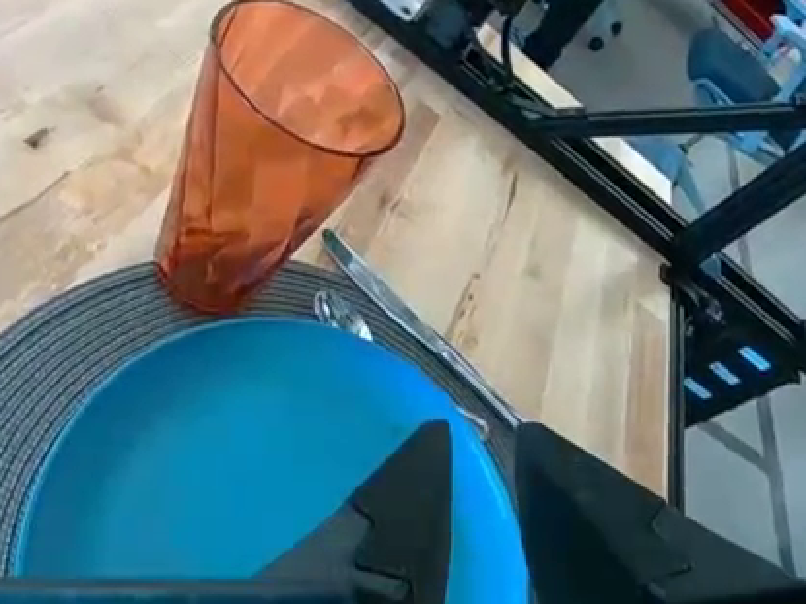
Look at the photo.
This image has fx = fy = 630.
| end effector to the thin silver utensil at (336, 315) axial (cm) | 30.8 |
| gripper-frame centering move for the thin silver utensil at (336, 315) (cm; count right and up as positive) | (-6.9, -7.2) |
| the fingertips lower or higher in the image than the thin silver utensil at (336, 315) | lower |
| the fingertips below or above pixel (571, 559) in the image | above |
